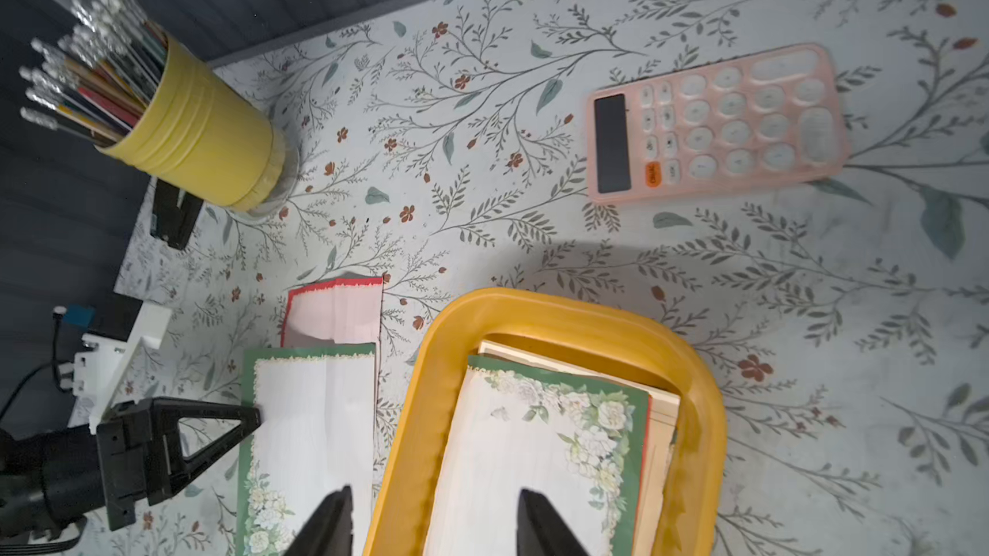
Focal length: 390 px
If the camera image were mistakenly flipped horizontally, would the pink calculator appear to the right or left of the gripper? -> Left
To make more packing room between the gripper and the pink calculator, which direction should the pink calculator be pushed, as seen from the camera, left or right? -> Right
